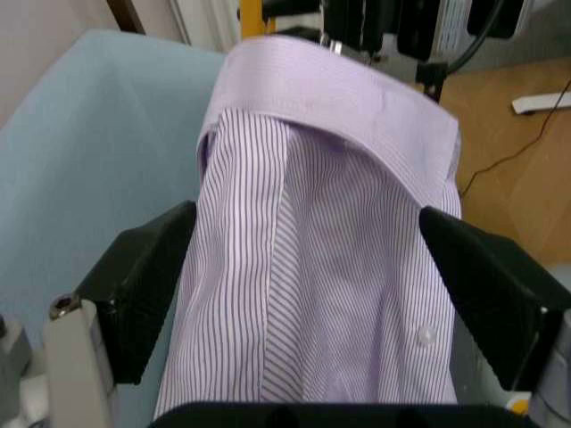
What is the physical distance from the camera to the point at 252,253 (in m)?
0.123

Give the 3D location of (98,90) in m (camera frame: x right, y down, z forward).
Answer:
(-0.340, -0.172, 0.537)

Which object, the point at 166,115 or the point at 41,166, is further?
the point at 166,115

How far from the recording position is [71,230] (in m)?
0.467

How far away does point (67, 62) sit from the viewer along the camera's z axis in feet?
1.648

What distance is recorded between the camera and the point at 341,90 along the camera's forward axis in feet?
0.467

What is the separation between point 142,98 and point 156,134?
0.067m

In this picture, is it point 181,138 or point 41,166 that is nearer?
point 41,166

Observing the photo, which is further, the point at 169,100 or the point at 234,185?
the point at 169,100

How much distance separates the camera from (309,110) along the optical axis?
13.6cm

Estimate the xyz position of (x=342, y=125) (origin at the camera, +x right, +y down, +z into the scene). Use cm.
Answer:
(2.8, -3.2, 13.9)

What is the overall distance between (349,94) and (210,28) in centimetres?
108.6

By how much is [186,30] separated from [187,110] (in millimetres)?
579

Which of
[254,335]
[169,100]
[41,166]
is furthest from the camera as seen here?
[169,100]

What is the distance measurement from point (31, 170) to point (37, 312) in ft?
0.505

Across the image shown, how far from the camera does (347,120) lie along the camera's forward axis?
0.459ft

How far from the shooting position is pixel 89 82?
1.713 ft

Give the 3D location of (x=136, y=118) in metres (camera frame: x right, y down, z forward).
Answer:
(-0.311, -0.155, 0.621)

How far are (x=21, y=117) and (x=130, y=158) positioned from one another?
18.0 centimetres

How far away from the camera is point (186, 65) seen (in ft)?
1.924

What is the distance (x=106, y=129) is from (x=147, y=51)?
14.1cm

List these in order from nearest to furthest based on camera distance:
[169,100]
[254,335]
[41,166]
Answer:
1. [254,335]
2. [41,166]
3. [169,100]

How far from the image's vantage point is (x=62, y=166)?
0.462 metres
